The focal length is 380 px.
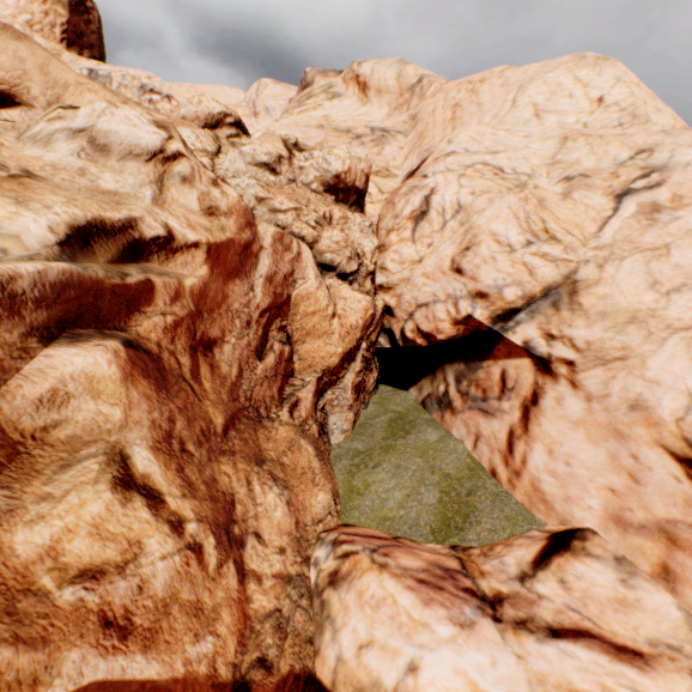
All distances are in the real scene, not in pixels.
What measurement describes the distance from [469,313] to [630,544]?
7052 mm

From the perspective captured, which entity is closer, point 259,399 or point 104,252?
point 104,252

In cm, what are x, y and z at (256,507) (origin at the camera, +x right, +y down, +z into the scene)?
(-186, 335, 778)

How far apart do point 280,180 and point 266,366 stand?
741 cm

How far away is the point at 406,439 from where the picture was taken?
46.9 feet

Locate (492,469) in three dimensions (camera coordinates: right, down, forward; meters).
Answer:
(4.62, 3.93, 12.16)

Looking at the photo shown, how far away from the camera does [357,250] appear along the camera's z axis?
15.1 m

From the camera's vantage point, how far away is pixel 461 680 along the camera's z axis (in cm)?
644

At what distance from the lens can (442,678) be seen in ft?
20.8

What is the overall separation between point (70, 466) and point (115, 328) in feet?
6.66

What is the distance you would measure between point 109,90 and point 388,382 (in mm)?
17580

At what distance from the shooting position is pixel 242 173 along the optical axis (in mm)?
13268

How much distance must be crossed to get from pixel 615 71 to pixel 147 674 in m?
24.0

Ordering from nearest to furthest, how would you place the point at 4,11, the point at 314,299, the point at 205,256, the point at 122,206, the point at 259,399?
the point at 122,206, the point at 205,256, the point at 259,399, the point at 314,299, the point at 4,11

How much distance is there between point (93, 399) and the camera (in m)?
4.56

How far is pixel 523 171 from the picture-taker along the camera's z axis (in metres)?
14.3

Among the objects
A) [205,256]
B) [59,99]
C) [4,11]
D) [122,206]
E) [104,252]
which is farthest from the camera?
[4,11]

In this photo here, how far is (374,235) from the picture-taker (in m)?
16.3

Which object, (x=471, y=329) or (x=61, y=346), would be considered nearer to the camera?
(x=61, y=346)

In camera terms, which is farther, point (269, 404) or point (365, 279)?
point (365, 279)

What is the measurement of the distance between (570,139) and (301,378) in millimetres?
13393

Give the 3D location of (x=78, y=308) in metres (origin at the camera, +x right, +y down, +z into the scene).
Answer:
(-3.38, -0.47, 4.74)

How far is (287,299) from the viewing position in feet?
35.3
